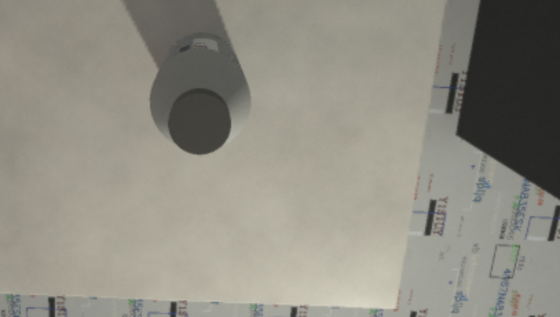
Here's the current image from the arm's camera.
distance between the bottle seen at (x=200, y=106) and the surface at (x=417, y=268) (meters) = 1.049
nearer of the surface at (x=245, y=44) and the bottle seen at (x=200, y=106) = bottle seen at (x=200, y=106)
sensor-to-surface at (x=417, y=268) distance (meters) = 1.217
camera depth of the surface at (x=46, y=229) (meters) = 0.421
